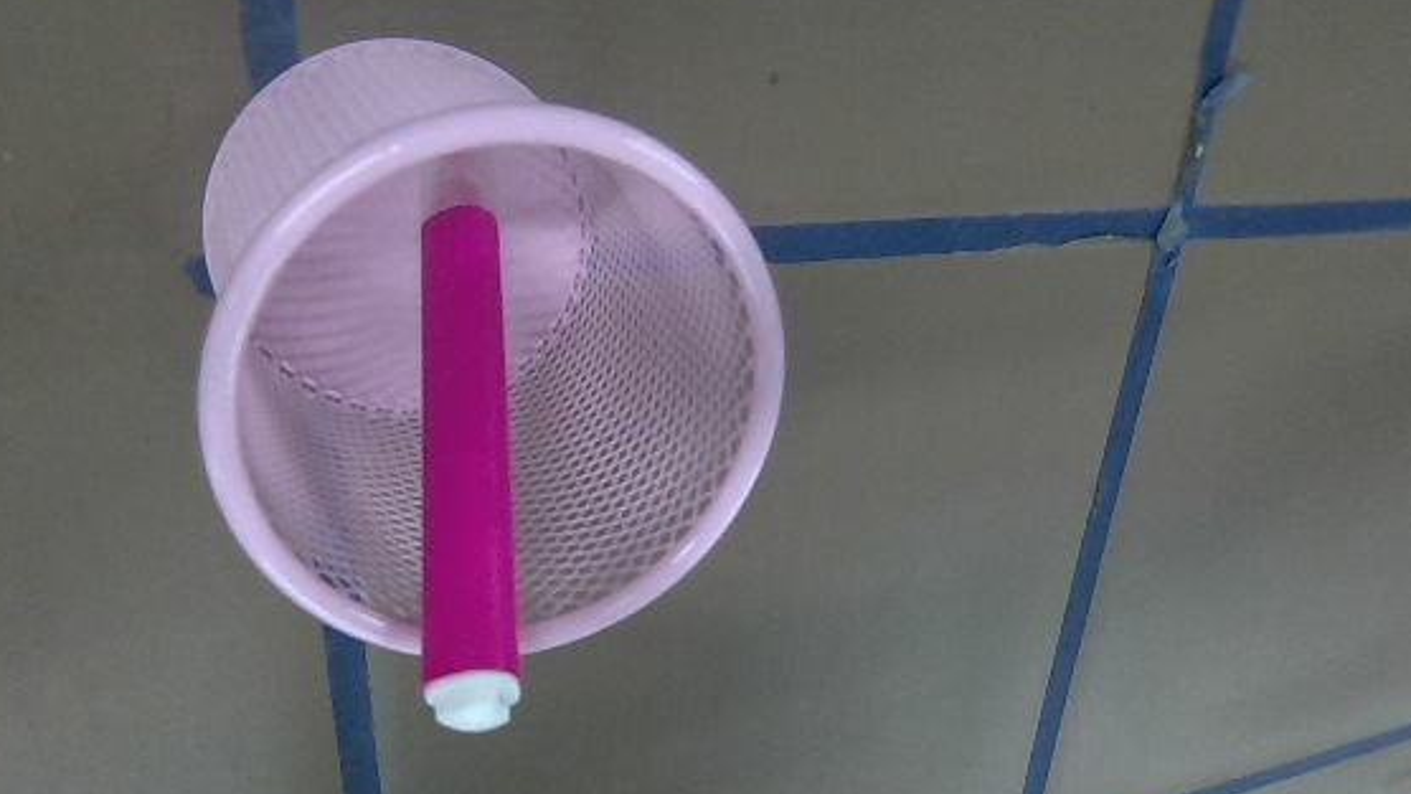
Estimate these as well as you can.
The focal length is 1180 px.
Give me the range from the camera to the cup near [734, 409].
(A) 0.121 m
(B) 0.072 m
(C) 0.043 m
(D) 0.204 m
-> (D) 0.204 m
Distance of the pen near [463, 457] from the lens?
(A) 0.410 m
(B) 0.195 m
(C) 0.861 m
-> (B) 0.195 m
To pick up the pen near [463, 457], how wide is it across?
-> 0.014 m.
